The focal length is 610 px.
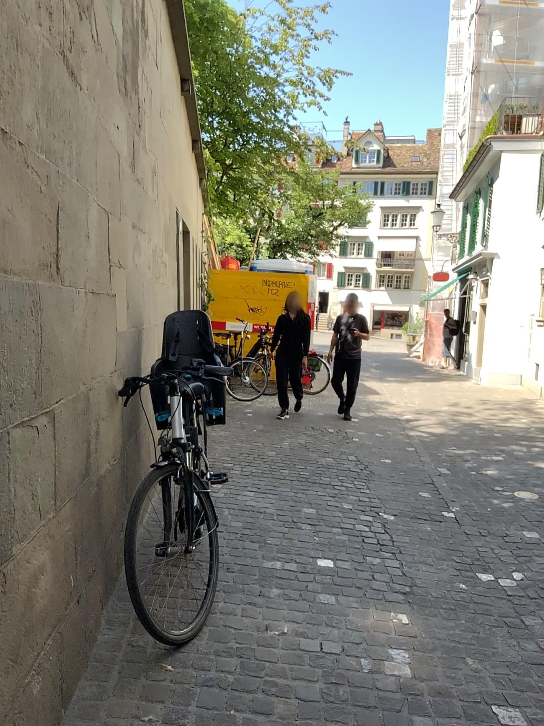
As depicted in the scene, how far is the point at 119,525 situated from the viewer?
286 cm

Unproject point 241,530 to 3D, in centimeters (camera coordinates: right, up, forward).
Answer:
(-20, -104, 372)

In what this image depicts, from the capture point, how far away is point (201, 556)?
3.20 meters

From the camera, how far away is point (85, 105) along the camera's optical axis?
2.16 metres

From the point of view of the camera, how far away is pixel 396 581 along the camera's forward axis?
3180mm

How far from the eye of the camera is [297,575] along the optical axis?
3135mm

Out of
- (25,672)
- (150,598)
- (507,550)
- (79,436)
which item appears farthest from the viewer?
(507,550)

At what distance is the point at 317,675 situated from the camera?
226cm

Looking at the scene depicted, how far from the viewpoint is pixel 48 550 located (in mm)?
1771

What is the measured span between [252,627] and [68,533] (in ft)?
3.30

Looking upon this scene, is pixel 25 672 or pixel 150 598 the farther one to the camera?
pixel 150 598

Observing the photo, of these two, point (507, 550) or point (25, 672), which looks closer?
point (25, 672)

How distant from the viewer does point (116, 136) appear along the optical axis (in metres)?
2.80

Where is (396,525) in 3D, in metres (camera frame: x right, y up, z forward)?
(0.83, -1.10, 4.08)

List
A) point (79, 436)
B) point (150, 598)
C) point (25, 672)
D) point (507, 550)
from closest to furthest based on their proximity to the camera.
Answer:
1. point (25, 672)
2. point (79, 436)
3. point (150, 598)
4. point (507, 550)

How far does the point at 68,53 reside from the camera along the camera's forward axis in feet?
6.37

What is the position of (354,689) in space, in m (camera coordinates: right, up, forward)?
(0.29, -1.19, 2.19)

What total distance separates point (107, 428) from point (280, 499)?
2.10 meters

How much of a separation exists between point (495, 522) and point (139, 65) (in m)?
3.80

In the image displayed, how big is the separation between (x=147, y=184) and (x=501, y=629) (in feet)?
10.8

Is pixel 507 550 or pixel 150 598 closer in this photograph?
pixel 150 598

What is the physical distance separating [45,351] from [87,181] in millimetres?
797

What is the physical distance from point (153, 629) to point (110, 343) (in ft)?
3.91
